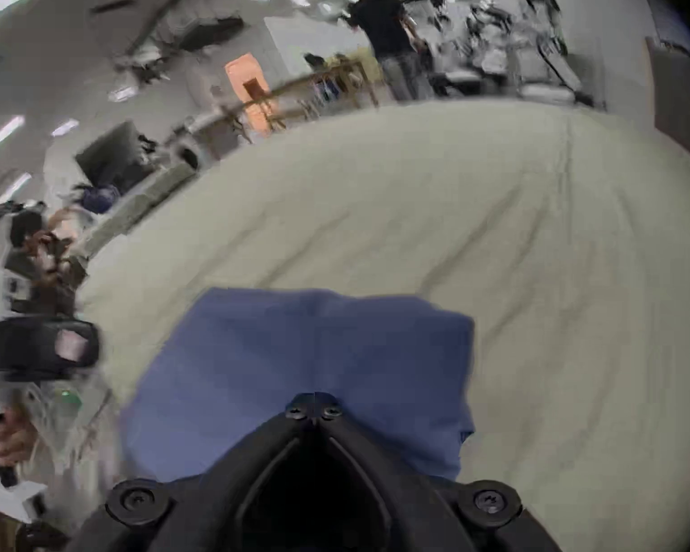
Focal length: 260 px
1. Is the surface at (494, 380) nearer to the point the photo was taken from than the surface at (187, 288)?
Yes.
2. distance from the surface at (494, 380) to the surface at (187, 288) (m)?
Approximately 0.347 meters.
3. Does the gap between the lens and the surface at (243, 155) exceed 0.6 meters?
Yes.
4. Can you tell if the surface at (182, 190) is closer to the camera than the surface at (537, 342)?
No.
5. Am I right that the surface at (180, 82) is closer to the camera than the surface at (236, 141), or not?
No.
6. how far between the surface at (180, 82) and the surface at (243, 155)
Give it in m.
About 7.831 meters, straight-line.
